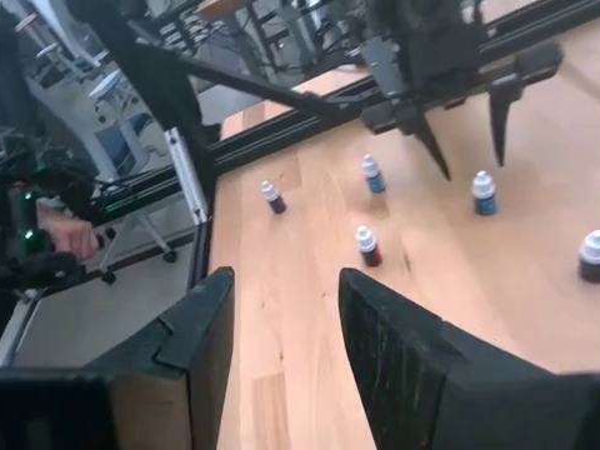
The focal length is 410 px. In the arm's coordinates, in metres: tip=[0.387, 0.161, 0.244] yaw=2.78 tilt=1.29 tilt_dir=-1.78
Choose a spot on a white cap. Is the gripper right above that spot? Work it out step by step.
White cap: at (596, 251)
Spot straight below the gripper: below the picture
Gap right in the picture: about 0.156 m
Gap up in the picture: about 0.140 m
Picture right, in the arm's axes = (cos(yaw), sin(yaw)) = (cos(2.78), sin(2.78)) = (-0.935, 0.354)
Picture up, in the arm's axes = (-sin(yaw), cos(yaw)) = (-0.354, -0.935)
Move = gap right * picture right + gap up * picture up = 0.156 * (-0.935, 0.354) + 0.140 * (-0.354, -0.935) = (-0.195, -0.076) m
Target = tip + move = (0.387, 0.161) + (-0.195, -0.076) = (0.192, 0.085) m
Length of the move = sqrt((-0.195)^2 + (-0.076)^2) = 0.209 m
Lined up (within 0.02 m)? 0.209 >= 0.02, so no
